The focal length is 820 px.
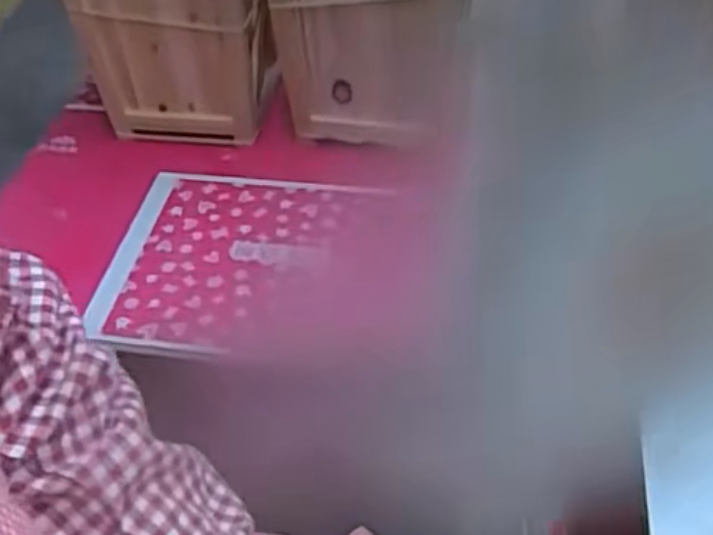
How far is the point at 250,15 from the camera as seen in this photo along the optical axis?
1.05 meters

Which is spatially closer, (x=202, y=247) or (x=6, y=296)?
(x=6, y=296)

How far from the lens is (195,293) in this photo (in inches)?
36.85

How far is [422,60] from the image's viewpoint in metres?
1.03

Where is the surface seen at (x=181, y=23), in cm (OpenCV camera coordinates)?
(-21.6, -29.9, 98.3)

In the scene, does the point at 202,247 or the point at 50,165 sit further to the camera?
the point at 50,165

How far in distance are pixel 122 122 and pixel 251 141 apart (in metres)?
0.19

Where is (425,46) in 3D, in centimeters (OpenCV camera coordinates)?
(8.4, -27.6, 101.4)

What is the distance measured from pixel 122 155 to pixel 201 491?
86.0 centimetres

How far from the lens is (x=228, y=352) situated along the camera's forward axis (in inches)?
35.02

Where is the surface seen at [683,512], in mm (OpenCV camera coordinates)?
(162, 121, 427)

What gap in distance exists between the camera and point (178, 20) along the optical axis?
984 millimetres

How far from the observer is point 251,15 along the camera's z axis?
41.14 inches

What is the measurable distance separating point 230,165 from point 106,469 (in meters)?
0.86

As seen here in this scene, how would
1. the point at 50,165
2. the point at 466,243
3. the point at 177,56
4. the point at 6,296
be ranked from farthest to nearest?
1. the point at 50,165
2. the point at 177,56
3. the point at 466,243
4. the point at 6,296

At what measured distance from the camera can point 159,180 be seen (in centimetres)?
108.9

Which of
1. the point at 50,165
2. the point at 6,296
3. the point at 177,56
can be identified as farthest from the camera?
the point at 50,165

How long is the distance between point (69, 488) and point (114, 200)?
841mm

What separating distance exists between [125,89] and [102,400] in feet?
2.73

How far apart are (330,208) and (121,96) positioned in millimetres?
336

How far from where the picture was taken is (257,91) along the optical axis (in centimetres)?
116.3

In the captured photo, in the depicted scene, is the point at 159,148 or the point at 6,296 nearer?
the point at 6,296

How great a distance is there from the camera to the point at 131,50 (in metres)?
1.02
